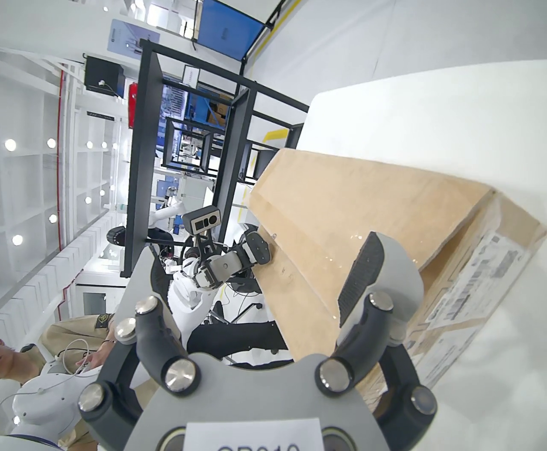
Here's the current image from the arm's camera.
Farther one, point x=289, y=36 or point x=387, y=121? point x=289, y=36
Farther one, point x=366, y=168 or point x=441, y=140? point x=441, y=140
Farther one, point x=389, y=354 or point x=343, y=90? point x=343, y=90
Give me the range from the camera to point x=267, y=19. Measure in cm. 241.4
